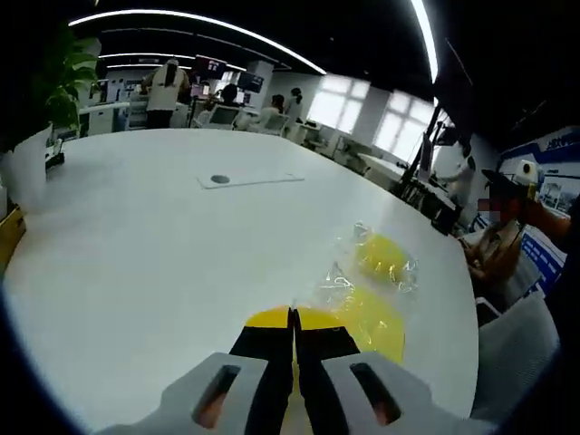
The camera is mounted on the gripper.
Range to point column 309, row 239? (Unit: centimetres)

29.1 cm

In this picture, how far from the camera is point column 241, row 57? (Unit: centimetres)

447.9 cm

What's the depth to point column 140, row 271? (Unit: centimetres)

14.3 cm

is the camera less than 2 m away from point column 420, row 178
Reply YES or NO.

YES

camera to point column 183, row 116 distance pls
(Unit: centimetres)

221.2 cm

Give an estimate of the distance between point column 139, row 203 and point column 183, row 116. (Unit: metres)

2.838 m

